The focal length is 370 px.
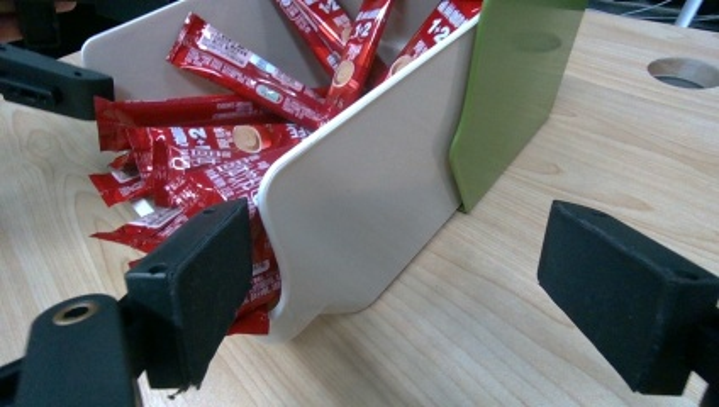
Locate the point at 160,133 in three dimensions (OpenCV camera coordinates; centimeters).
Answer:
(-8.4, -2.9, 15.4)

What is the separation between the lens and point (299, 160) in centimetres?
9.2

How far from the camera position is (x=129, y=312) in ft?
0.20

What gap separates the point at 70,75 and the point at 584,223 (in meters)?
0.19

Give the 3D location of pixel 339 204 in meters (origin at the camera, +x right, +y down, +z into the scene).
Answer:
(-0.006, 0.000, 0.117)

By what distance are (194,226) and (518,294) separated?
156 mm

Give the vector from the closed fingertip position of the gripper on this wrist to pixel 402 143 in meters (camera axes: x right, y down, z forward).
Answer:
(0.006, -0.027, 0.014)

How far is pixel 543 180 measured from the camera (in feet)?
0.75

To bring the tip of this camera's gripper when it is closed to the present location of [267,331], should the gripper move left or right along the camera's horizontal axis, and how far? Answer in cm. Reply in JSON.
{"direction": "left", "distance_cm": 3.3}

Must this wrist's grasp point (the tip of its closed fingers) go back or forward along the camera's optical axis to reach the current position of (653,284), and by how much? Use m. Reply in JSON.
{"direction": "back", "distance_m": 0.049}

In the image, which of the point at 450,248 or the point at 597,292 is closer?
the point at 597,292

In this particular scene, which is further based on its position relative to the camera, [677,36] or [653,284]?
[677,36]

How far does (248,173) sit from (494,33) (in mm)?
109

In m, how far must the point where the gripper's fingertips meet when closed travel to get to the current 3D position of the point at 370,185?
0.02

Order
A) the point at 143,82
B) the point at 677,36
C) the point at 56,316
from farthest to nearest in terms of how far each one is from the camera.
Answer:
the point at 677,36 → the point at 143,82 → the point at 56,316

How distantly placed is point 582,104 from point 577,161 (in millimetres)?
69

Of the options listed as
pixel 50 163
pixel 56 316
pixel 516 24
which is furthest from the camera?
pixel 50 163

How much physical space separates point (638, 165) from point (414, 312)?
0.17 metres

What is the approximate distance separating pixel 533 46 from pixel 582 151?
4.13 inches

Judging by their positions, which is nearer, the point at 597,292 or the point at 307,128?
the point at 597,292

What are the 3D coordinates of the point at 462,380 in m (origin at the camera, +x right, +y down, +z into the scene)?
(0.044, 0.075, 0.155)

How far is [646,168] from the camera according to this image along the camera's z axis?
0.741 feet

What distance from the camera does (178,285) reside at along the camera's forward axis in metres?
0.06

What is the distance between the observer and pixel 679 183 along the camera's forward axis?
215 millimetres

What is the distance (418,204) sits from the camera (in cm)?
16.5

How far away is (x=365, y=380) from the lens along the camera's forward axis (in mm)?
159

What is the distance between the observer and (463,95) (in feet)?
0.47
